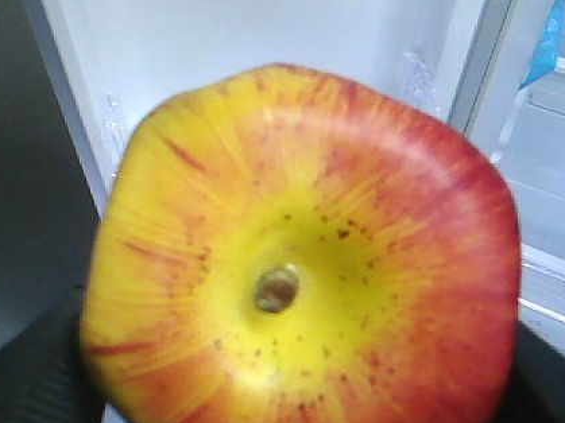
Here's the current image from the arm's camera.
[INFO] the spot at pixel (20, 389) to the spot at pixel (500, 249) dist (centimeters): 6.6
[INFO] measured depth of the spot at pixel (155, 170) (centimeters): 9.7
[INFO] depth of the spot at pixel (500, 249) (centimeters): 9.6
[INFO] depth to the spot at pixel (202, 276) (centimeters): 9.2
[INFO] point-to-point distance the spot at pixel (6, 72)–the spot at pixel (188, 119) (centimeters): 168.2
[INFO] further back: the spot at pixel (20, 389) or the spot at pixel (6, 72): spot at pixel (6, 72)
[INFO] the spot at pixel (92, 406) depth (centimeters): 8.2
